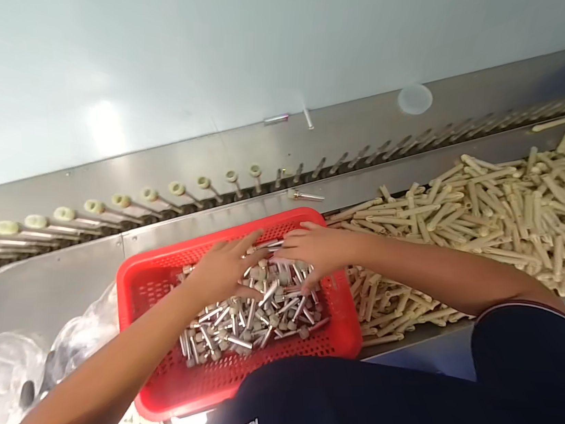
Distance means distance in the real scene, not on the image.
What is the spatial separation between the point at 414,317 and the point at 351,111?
23.32 inches

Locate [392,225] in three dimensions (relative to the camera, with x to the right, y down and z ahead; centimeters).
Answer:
(28.2, 3.4, 63.6)

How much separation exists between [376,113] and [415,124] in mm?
115

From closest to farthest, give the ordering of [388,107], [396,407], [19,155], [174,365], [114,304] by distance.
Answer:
[396,407] < [114,304] < [174,365] < [388,107] < [19,155]

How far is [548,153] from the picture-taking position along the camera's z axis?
680mm

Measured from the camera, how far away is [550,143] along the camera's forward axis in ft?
2.220

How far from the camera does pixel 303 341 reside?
65.2cm

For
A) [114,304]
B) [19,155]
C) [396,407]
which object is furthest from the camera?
[19,155]

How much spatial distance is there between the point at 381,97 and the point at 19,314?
1143mm

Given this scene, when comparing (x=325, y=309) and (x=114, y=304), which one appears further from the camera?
(x=325, y=309)

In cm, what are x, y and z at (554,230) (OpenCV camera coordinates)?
(65.5, 4.5, 60.0)

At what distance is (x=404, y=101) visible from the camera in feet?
2.364

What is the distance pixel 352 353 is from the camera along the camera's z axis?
54.5cm

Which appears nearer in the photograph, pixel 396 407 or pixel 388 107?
pixel 396 407

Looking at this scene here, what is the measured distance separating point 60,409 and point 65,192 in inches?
22.63

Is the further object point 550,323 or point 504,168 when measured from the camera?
point 504,168

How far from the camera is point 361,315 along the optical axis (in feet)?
2.136

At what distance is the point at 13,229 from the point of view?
1.468ft

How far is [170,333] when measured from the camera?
1.116 feet

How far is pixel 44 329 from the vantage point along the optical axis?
0.677 m

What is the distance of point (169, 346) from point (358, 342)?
400mm

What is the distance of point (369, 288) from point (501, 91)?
82.1cm

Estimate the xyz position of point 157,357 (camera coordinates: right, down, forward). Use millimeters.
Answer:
(-166, 193, 328)
